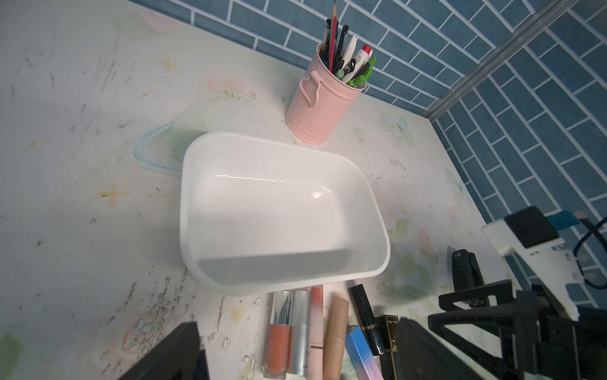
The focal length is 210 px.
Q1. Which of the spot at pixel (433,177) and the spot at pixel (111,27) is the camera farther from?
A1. The spot at pixel (433,177).

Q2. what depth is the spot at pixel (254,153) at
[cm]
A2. Approx. 26.7 cm.

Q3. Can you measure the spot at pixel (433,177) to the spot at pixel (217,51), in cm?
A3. Approx. 58.0 cm.

